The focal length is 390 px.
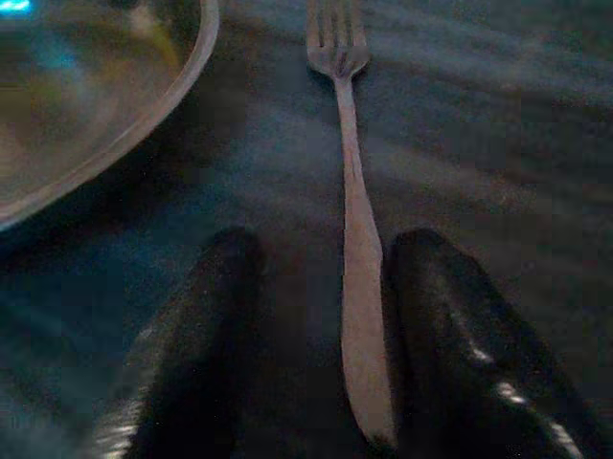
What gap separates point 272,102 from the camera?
134 millimetres

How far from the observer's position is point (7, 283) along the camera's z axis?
0.097 meters

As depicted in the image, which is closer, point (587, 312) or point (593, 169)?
point (587, 312)

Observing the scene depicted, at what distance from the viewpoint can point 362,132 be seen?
12.7 centimetres

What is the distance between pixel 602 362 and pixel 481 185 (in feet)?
0.177

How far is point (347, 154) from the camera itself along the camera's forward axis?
0.391ft

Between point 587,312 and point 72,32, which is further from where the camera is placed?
point 72,32

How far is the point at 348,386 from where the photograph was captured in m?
0.084

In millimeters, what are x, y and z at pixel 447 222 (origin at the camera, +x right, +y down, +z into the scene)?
(40, 0, 108)

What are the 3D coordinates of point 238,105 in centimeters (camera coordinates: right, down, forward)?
(-2.3, -4.1, 13.4)

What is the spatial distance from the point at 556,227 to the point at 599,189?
0.021 metres

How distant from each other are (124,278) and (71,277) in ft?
0.045

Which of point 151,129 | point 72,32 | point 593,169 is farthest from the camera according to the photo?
point 72,32

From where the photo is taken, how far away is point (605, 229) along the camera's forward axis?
4.21 inches

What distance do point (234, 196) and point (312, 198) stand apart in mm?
23

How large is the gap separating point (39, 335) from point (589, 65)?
198 millimetres

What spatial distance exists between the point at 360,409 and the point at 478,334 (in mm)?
34

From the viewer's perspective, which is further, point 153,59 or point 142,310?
point 153,59

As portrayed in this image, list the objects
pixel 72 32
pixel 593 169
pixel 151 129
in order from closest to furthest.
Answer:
pixel 151 129 < pixel 593 169 < pixel 72 32

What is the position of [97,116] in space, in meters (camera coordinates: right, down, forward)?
(-0.070, -0.036, 0.130)

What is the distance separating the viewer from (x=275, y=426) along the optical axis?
0.083 metres

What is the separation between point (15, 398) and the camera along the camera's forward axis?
0.087m

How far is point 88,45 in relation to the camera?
0.464 feet
